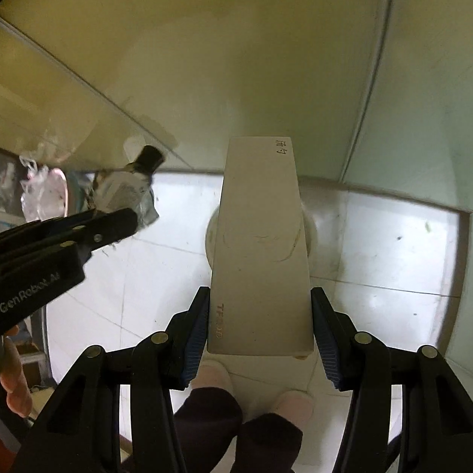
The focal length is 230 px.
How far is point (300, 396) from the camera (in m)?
0.457
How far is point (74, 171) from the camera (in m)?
0.603
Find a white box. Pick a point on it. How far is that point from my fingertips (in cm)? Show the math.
Where the fingertips would meet: at (260, 299), depth ≈ 12.9 cm
White box: at (261, 251), depth ≈ 12.8 cm
Ahead = object depth − fingertip depth = 12.8 − 12.9 = -0.1 cm
Right of the fingertips ≈ 0.1 cm
Down from the fingertips ≈ -2.8 cm
Straight-line distance = √(ahead² + right² + down²) = √((-0.1)² + 0.1² + (-2.8)²) = 2.8 cm
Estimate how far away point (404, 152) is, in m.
0.247
